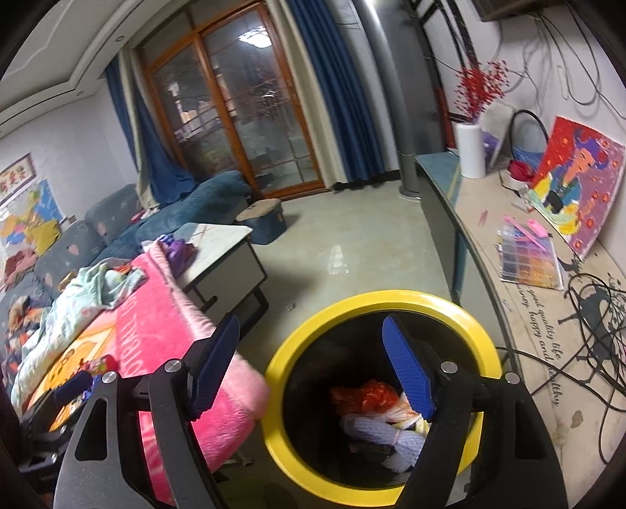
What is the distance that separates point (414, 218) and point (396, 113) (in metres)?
0.727

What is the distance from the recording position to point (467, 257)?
0.523 metres

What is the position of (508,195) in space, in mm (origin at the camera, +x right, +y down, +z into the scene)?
(608, -189, 534)

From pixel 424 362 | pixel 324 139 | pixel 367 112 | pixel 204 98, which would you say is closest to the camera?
pixel 424 362

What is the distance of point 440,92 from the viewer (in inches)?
47.38

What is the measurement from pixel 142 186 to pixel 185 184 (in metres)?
0.516

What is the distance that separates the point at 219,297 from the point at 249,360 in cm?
29.4

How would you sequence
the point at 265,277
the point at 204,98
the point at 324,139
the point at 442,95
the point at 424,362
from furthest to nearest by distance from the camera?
the point at 204,98, the point at 324,139, the point at 442,95, the point at 265,277, the point at 424,362

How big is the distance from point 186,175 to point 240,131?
0.761 m

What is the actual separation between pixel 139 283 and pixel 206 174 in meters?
2.460

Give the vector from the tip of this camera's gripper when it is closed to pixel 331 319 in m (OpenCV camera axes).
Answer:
(0.026, 0.049, 0.193)

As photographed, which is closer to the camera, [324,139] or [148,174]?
[324,139]

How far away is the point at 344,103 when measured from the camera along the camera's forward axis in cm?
152.9

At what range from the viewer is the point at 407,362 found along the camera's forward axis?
0.083 metres

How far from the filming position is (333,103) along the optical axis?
1557 millimetres

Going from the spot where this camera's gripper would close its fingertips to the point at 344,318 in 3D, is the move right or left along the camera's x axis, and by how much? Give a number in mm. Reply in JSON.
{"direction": "right", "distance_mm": 45}

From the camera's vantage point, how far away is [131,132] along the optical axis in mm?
1879

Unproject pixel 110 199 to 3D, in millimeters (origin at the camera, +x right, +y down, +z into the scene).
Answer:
(-2523, -730, 2172)

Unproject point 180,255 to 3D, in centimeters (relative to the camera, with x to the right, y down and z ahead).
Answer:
(-48.6, -0.5, 79.9)

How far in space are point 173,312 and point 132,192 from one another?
3.115 m

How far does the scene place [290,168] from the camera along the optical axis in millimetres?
2386

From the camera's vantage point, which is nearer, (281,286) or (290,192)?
(281,286)

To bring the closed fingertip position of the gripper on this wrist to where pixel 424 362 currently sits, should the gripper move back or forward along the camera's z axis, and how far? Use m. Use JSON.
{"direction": "back", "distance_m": 0.052}

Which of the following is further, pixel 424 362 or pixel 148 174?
pixel 148 174

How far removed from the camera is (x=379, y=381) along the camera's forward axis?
393mm

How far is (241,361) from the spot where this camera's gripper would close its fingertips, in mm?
164

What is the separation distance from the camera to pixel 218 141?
7.527 feet
